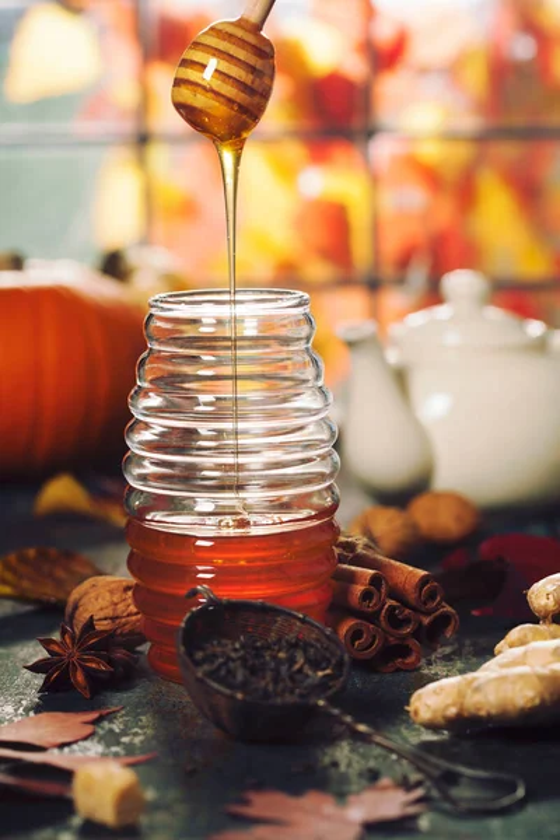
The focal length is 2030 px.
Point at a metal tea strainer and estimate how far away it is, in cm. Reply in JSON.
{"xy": [298, 713], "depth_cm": 55.0}
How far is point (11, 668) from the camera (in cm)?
64.4
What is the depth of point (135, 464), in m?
0.640
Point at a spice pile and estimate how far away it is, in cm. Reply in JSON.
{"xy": [270, 667], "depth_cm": 56.1}
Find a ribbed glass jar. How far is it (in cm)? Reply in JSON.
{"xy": [230, 458], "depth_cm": 63.0}
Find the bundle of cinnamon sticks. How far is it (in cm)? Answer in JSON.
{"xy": [387, 608], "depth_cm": 63.2}
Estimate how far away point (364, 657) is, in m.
0.622
